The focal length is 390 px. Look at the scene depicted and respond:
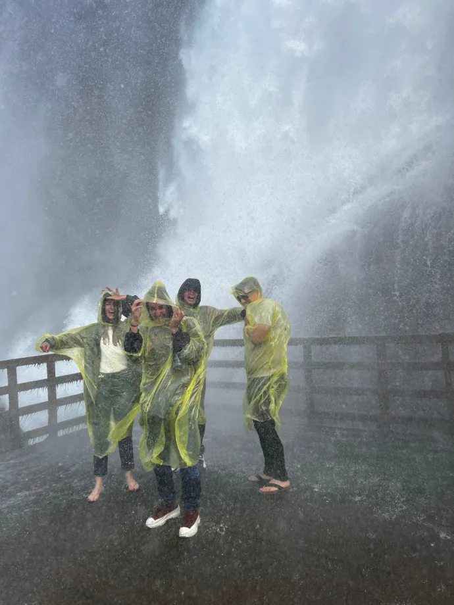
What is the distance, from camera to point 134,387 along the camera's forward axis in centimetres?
364

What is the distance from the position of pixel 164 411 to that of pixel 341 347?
10.2 meters

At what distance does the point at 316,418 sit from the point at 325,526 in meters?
3.20

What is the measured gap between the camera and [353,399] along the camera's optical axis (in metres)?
8.85

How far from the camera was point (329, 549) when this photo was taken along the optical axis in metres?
2.55

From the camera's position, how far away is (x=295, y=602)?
82.7 inches

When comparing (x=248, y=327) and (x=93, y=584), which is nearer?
(x=93, y=584)

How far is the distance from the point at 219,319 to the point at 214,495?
63.3 inches

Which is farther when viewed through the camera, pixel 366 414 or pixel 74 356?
pixel 366 414

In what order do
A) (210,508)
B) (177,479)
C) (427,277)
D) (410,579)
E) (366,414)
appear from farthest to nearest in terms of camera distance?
1. (427,277)
2. (366,414)
3. (177,479)
4. (210,508)
5. (410,579)

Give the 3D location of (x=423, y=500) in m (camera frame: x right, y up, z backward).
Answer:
(1.60, -1.61, -3.22)

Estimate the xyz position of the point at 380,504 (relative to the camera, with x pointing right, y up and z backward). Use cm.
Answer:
(123, -162, -316)

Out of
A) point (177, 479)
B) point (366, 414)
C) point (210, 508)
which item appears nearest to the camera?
point (210, 508)

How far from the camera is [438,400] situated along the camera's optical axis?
816 cm

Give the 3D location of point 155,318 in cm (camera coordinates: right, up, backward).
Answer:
(-53, -12, -292)

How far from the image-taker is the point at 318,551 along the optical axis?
2539 mm

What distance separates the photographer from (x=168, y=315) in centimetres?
295

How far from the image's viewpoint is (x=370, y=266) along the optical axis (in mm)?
13742

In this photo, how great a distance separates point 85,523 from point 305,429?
11.4 feet

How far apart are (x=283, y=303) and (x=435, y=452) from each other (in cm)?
1082

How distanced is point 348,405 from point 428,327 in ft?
16.1

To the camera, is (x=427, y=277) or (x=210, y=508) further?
(x=427, y=277)

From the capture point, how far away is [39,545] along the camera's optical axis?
2799 millimetres
